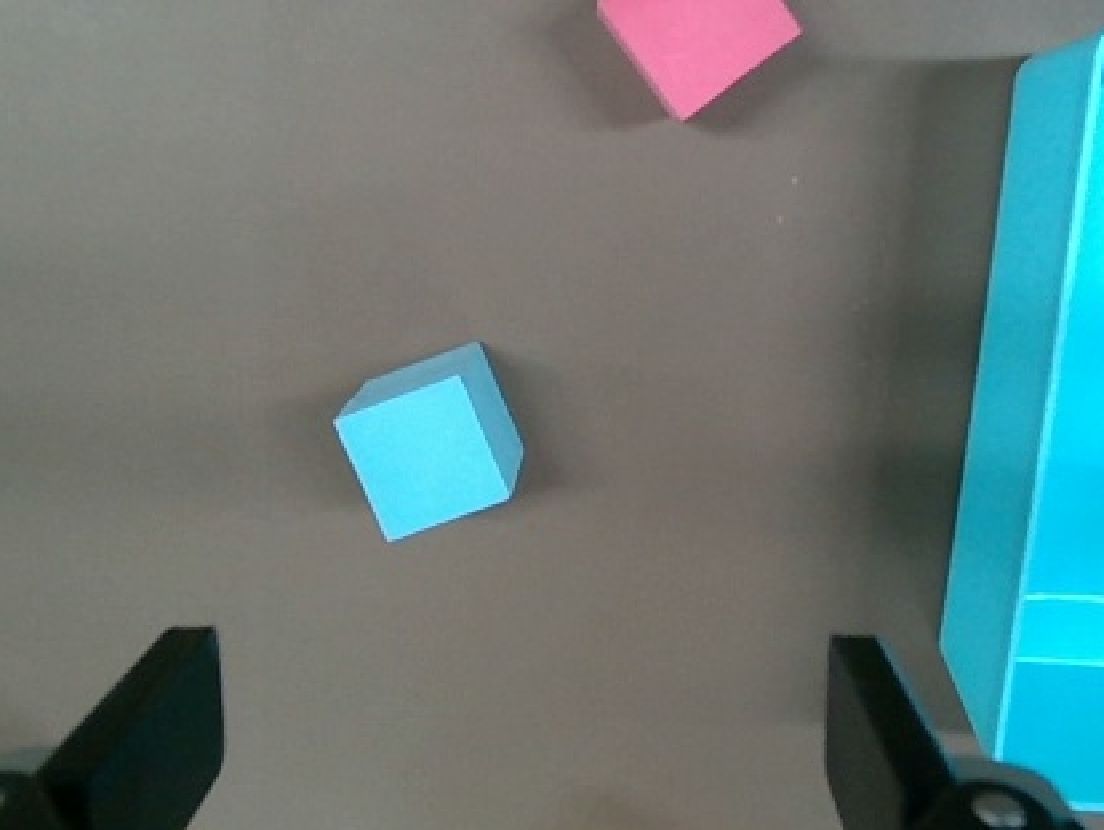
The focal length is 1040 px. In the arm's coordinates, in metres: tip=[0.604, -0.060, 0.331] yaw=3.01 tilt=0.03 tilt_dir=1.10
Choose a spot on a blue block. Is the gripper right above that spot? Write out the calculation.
Blue block: at (430, 439)
Where the gripper would land: (577, 309)
Offset right in the picture ≈ -0.062 m
Offset up in the picture ≈ -0.044 m
Picture right, in the arm's axes = (cos(yaw), sin(yaw)) = (cos(3.01), sin(3.01)) = (-0.991, 0.131)
Picture up, in the arm's axes = (-sin(yaw), cos(yaw)) = (-0.131, -0.991)
Move = offset right · picture right + offset up · picture up = -0.062 · (-0.991, 0.131) + (-0.044) · (-0.131, -0.991) = (0.067, 0.035) m
Goal = tip + move = (0.604, -0.060) + (0.067, 0.035) = (0.671, -0.025) m
Distance to move = √(0.067² + 0.035²) = 0.076 m
Lined up (within 0.02 m)? 0.076 ≥ 0.02, so no
